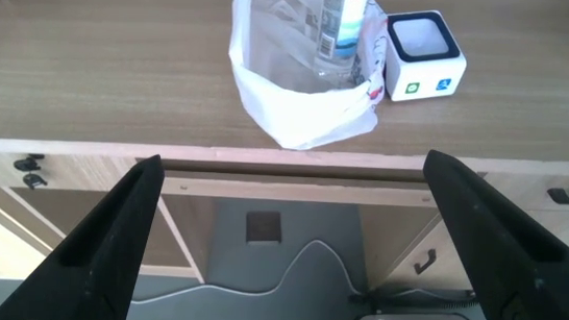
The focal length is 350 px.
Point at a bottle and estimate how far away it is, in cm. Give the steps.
Position in the image: (345, 6)
Endpoints: (320, 27), (359, 36)
Apparent size = √((359 − 320)² + (36 − 27)²) = 40 px
True size ≈ 4.8 cm
Depth = focal length × true size / apparent size = 350 × 4.8 / 40 = 42.0 cm
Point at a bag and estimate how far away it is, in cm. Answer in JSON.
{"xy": [307, 120], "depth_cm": 36.1}
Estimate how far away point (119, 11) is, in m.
0.582
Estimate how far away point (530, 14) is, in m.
0.583
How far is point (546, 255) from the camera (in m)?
0.084
